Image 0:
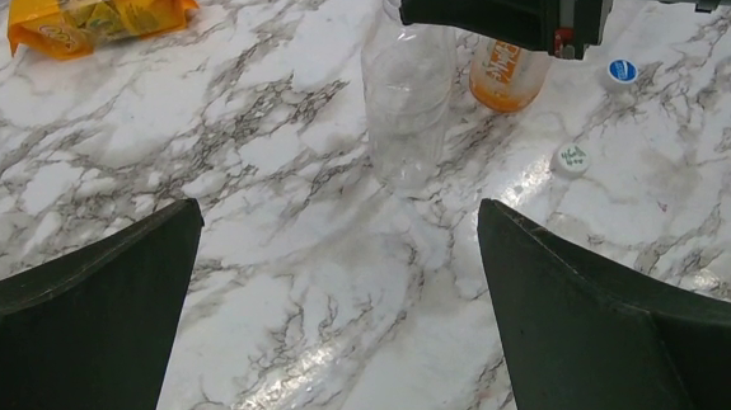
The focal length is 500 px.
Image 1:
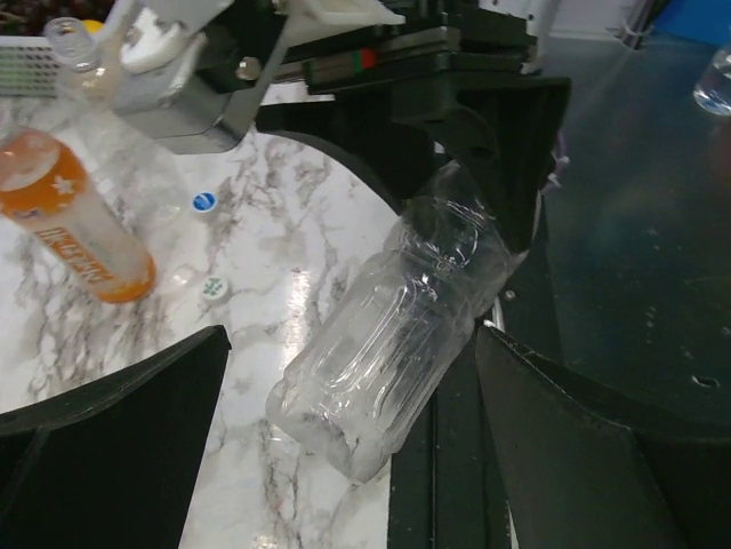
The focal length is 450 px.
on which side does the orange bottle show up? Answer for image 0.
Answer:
right
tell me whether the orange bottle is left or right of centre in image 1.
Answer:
left
